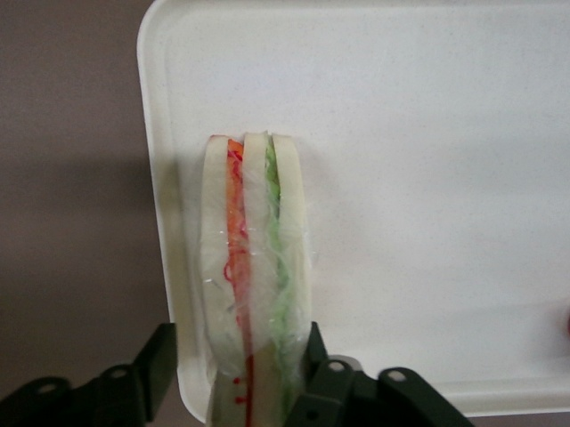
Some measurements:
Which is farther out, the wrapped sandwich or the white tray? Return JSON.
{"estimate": "white tray"}
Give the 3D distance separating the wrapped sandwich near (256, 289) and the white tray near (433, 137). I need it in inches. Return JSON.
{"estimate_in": 5.5}
